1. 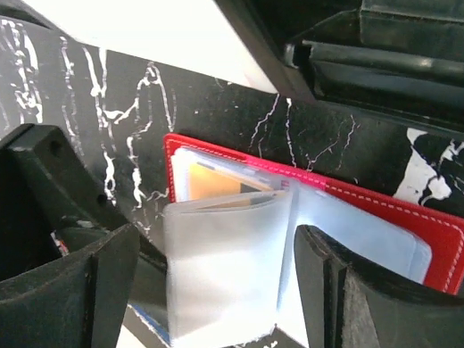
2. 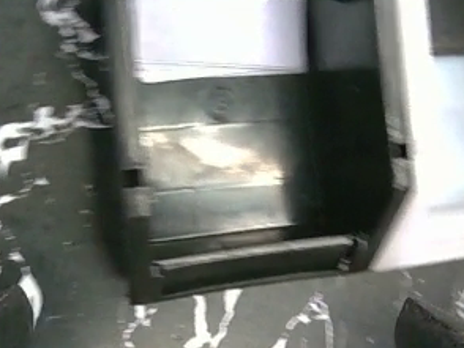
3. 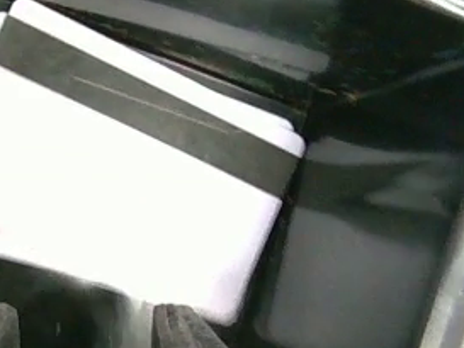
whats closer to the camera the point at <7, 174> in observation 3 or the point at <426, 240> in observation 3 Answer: the point at <426, 240> in observation 3
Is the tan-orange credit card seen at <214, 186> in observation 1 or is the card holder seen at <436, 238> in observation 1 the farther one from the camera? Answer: the tan-orange credit card
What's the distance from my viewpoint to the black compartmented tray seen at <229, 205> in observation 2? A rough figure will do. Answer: 13 inches
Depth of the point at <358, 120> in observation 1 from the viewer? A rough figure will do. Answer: 5 inches
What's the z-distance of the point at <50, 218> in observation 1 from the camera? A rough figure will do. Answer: 6 inches
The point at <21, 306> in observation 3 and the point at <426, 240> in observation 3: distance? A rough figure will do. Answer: 4 inches
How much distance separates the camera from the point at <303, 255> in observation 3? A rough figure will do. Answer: 7 inches
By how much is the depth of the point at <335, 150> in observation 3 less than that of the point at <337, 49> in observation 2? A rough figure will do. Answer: 5 inches
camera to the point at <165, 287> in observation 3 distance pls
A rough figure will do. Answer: 7 inches
